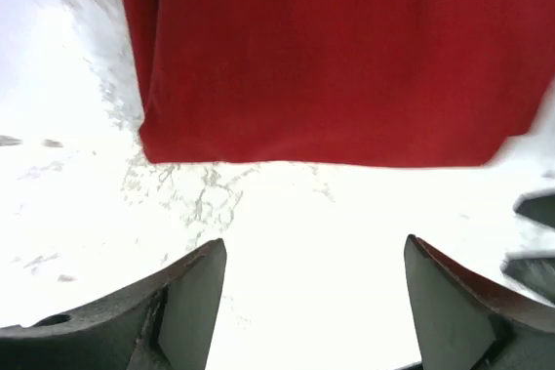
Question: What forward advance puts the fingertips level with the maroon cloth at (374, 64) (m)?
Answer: It's 0.106 metres.

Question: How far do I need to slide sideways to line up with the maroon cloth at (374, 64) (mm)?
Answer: It's 32 millimetres right.

